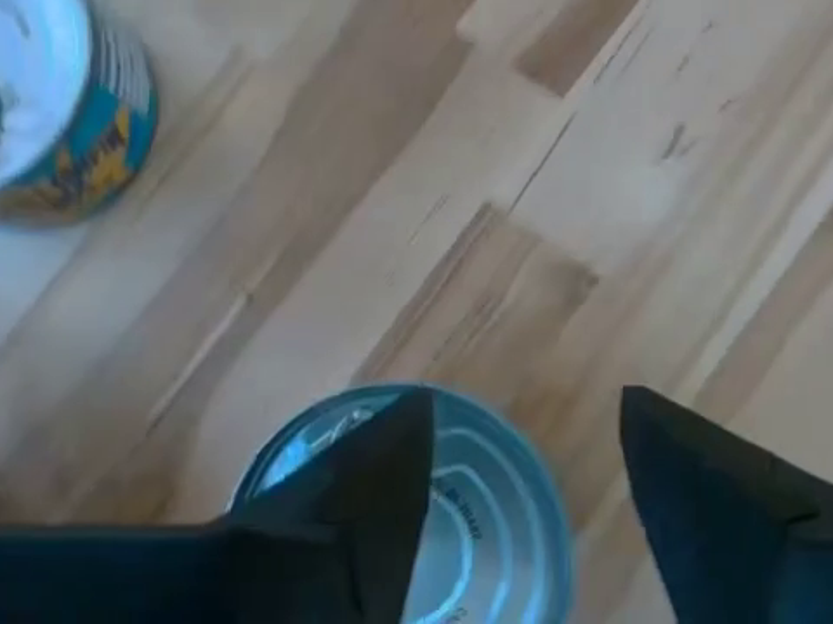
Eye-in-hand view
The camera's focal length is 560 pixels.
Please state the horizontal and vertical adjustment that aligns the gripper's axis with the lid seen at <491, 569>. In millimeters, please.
left 8 mm, down 48 mm
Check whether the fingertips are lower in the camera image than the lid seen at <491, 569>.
no
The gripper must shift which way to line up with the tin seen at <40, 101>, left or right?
left
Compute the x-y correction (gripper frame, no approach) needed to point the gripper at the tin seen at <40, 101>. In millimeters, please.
left 134 mm, up 59 mm
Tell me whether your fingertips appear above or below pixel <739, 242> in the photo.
below
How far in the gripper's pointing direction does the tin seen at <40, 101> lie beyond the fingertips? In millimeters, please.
69 mm
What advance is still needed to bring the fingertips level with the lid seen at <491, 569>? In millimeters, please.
10 mm
